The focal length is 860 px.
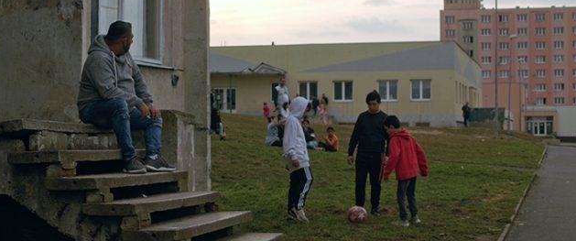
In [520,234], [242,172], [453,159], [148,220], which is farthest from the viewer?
[453,159]

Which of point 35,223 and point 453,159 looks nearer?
point 35,223

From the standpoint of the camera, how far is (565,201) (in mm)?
15974

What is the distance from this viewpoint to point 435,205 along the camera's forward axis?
14212 millimetres

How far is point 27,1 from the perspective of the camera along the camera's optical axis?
426 inches

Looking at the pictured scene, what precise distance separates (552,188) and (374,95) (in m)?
7.60

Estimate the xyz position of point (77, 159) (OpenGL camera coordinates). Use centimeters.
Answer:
(-208, -39, -845)

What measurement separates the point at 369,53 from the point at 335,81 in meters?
3.02

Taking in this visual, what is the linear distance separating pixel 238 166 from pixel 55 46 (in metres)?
8.92

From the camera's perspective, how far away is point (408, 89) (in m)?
59.4

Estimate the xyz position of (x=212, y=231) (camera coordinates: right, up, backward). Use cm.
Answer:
(-78, -115, -889)

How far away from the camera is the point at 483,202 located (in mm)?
14894

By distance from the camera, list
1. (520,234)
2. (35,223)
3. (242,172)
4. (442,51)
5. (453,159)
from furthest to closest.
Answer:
(442,51) > (453,159) > (242,172) > (520,234) > (35,223)

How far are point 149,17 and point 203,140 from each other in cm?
199

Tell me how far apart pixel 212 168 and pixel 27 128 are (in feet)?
34.3

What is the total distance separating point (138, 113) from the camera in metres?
9.46

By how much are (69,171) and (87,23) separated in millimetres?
3030

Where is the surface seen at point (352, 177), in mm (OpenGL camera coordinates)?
(1387, -1229, -18607)

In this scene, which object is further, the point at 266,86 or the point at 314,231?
the point at 266,86

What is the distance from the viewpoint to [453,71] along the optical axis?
5875cm

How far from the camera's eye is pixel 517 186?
59.7ft

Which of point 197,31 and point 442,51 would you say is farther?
point 442,51

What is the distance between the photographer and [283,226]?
38.0 ft
